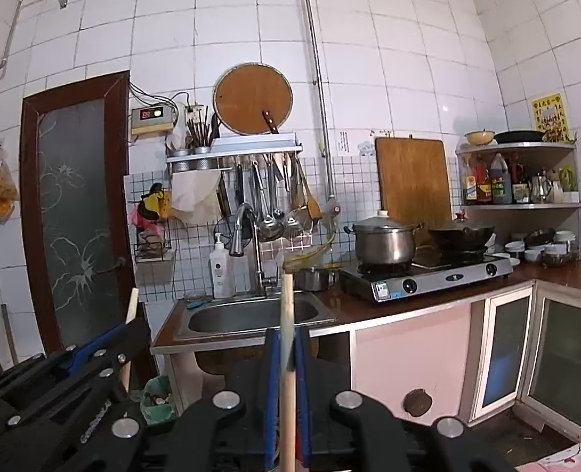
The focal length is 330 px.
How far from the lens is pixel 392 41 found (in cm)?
158.6

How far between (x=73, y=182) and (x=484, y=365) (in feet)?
6.70

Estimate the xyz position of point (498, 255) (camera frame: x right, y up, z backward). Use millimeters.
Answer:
(1002, -82, -1352)

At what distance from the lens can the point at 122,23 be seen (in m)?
1.30

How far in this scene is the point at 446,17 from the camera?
1.66 m

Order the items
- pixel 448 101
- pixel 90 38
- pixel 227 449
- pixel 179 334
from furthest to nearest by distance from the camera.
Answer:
1. pixel 448 101
2. pixel 90 38
3. pixel 179 334
4. pixel 227 449

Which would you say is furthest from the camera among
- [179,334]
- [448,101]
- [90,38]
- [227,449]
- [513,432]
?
[448,101]

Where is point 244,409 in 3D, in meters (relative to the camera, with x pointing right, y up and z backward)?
(-0.011, -0.043, -0.073)

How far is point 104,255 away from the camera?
137.8 cm

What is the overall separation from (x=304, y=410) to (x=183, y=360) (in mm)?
1019

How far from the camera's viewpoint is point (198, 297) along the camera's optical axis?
140.1 centimetres

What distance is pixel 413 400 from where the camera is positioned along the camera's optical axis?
3.716 feet

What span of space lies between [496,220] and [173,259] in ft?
5.89

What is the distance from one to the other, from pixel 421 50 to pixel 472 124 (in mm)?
540

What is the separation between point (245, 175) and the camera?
4.584 ft

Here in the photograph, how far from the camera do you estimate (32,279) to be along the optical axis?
129.6cm

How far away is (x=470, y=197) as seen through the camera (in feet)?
5.39

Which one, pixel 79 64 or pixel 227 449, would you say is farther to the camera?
pixel 79 64

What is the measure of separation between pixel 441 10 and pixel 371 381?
2.24 meters

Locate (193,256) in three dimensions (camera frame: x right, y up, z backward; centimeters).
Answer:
(-43.9, -8.9, -143.7)

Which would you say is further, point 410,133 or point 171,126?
point 410,133
